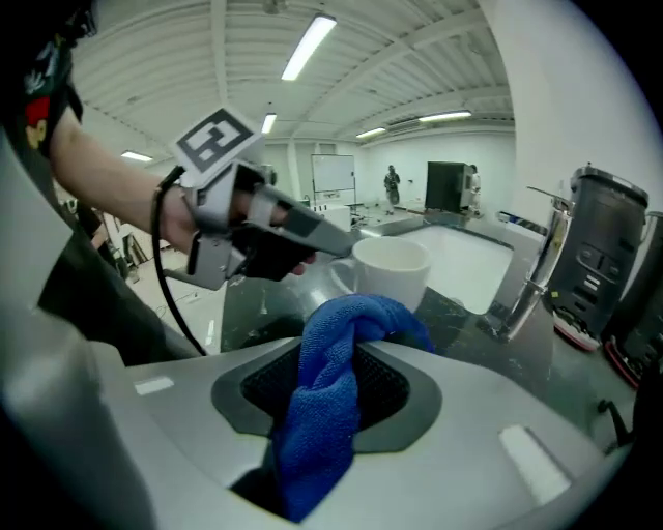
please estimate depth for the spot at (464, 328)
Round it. About 6 in.
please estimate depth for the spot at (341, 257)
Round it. About 6 in.
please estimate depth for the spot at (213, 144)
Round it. About 3 in.
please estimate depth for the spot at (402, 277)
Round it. About 5 in.
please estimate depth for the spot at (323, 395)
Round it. About 3 in.
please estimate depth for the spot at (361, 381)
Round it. About 3 in.
